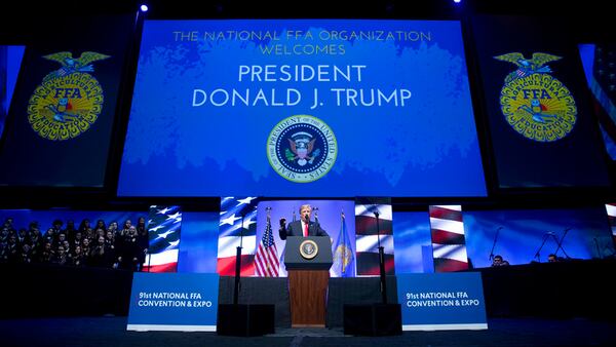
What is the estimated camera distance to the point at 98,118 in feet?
25.4

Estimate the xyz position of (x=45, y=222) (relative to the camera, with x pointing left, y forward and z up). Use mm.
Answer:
(5827, 8984, -1083)

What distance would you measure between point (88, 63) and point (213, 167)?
11.7ft

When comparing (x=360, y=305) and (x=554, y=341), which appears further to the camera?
(x=360, y=305)

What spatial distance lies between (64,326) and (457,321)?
13.6 ft

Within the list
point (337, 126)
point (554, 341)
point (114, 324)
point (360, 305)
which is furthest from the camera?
point (337, 126)

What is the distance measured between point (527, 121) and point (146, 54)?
7.55 metres

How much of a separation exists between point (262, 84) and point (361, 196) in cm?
291

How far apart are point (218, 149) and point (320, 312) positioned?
4132 millimetres

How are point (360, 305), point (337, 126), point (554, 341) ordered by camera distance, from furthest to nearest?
point (337, 126), point (360, 305), point (554, 341)

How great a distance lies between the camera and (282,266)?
7.34m

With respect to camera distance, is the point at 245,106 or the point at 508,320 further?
the point at 245,106

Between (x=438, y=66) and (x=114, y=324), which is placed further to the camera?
(x=438, y=66)

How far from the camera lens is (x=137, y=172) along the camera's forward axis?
7289mm

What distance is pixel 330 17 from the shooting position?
8.95 metres

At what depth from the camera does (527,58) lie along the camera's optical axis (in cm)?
825

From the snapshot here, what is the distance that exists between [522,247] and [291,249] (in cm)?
679

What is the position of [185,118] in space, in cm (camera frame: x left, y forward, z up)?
(231, 761, 103)

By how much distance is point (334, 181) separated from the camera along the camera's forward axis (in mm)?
7242

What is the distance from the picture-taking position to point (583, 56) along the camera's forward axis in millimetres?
9016

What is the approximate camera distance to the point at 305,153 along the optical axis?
7.43 m

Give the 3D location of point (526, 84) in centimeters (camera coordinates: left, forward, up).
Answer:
(-430, 798, 175)

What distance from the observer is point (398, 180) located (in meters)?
7.25
